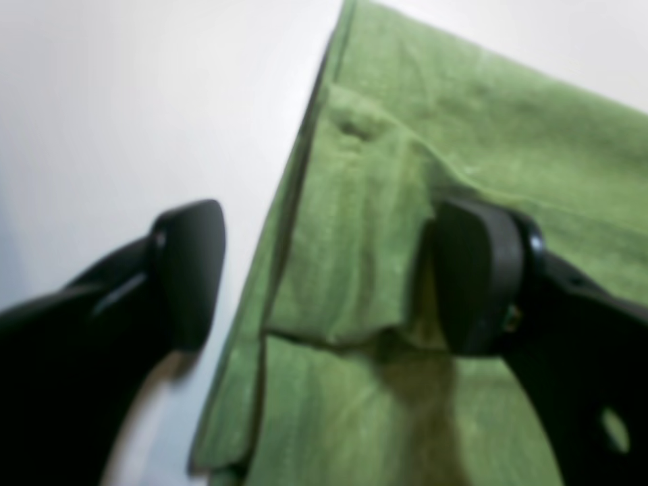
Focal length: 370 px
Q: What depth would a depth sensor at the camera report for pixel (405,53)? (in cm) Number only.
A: 12.6
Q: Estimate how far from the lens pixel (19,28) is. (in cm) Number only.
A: 12.0
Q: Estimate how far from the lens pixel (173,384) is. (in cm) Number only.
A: 11.3
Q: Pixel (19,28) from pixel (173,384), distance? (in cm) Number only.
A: 12.5
